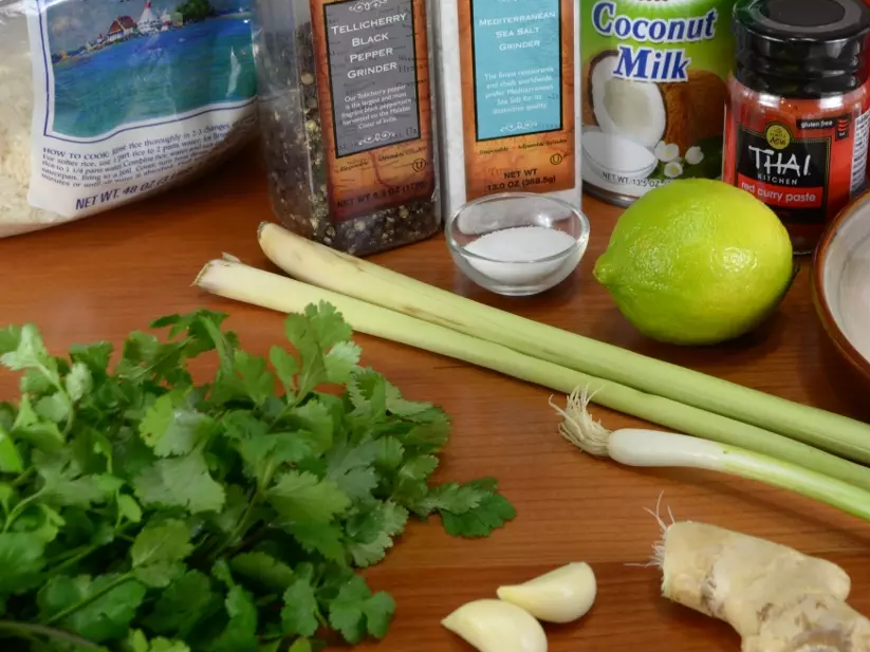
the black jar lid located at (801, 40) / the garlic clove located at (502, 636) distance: 0.242 m.
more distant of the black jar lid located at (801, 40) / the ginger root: The black jar lid.
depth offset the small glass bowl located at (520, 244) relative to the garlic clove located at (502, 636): 0.150 m.
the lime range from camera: 0.651 m.
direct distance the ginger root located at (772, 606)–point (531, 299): 0.198 m.
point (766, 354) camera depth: 0.686 m.
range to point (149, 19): 0.723 m.
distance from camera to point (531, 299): 0.717 m.
